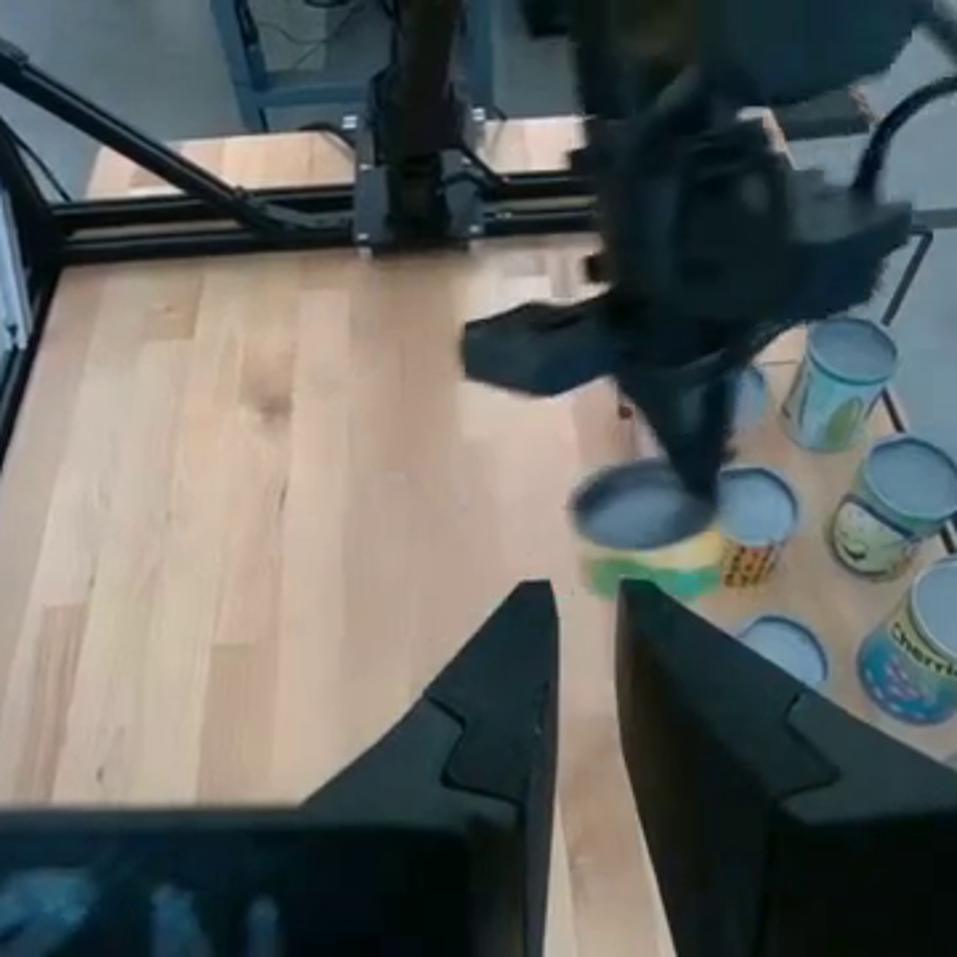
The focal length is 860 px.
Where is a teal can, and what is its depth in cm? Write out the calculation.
Location: (846, 368)
Edges: (797, 370), (878, 398)
Size in the image = √((878 - 797)² + (398 - 370)²) = 86 px
Actual size ≈ 5.7 cm
Depth = focal length · actual size / size in the image = 860 · 5.7 / 86 = 57.0 cm
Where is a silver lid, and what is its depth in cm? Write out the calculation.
Location: (777, 628)
Edges: (751, 622), (824, 666)
Size in the image = √((824 - 751)² + (666 - 622)²) = 85 px
Actual size ≈ 5.0 cm
Depth = focal length · actual size / size in the image = 860 · 5.0 / 85 = 50.6 cm
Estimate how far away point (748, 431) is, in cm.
66.4
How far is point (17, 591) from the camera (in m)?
0.641
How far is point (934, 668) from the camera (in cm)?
47.6
